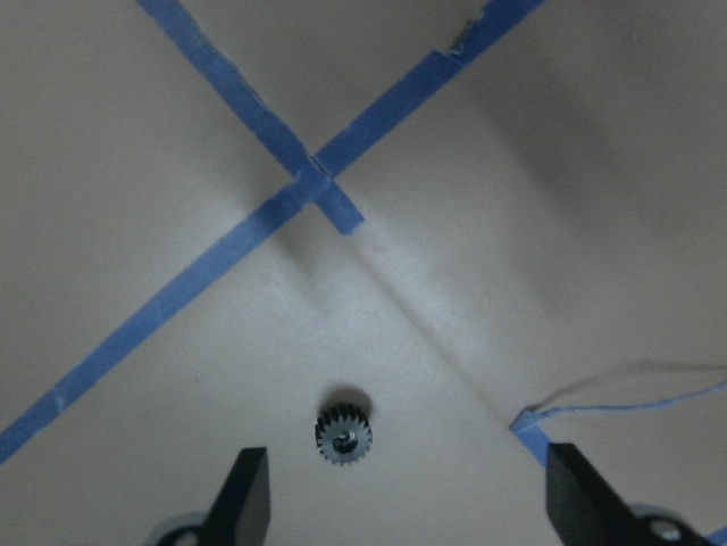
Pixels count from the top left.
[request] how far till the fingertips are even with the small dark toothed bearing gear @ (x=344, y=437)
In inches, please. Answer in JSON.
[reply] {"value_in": 2.0}
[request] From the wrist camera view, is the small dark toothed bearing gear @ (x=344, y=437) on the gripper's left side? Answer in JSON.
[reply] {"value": true}
